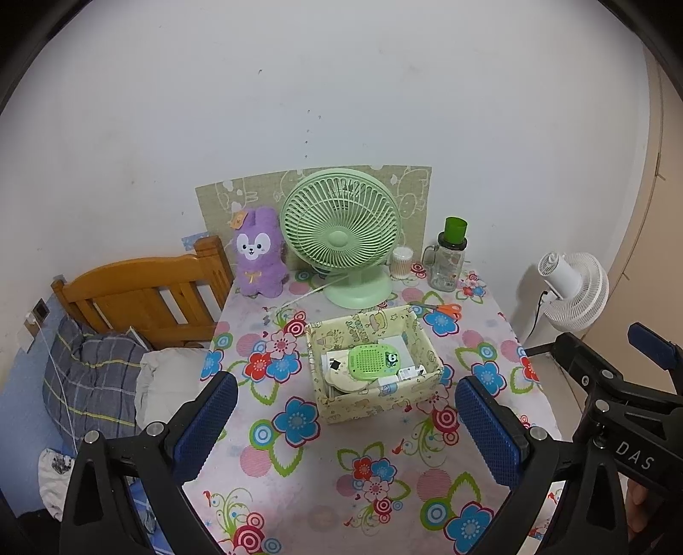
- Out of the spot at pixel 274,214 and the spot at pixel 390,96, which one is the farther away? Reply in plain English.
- The spot at pixel 274,214, it's more distant.
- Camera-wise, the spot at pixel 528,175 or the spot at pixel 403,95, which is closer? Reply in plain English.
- the spot at pixel 403,95
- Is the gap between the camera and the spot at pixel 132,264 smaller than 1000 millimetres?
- Yes
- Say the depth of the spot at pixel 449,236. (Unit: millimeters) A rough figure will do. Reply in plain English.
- Roughly 553 millimetres.
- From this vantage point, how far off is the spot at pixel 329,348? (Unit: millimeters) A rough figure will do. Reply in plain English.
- 492 millimetres or so.
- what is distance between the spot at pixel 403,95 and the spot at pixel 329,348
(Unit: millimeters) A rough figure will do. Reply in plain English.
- Approximately 571 millimetres.
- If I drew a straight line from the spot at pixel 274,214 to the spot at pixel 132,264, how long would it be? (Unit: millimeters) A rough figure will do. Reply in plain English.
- About 505 millimetres apart.
